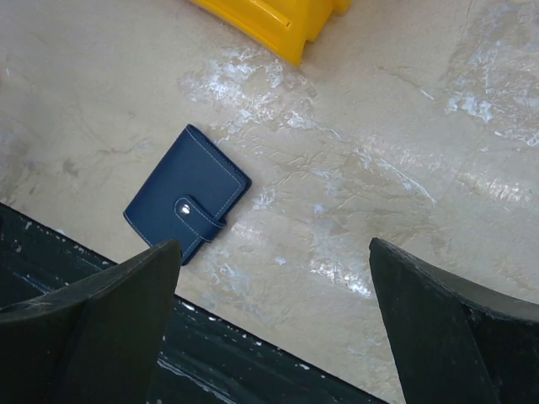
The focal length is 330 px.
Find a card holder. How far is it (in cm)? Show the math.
Pixel: (184, 201)
Edge pixels: (152, 171), (225, 225)
Size in the image = √((225 − 152)² + (225 − 171)²) = 91 px
True size ≈ 8.0 cm
Depth = focal length × true size / size in the image = 330 × 8.0 / 91 = 29.0 cm
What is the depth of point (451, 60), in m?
0.23
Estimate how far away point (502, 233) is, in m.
0.22
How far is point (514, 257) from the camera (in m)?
0.22
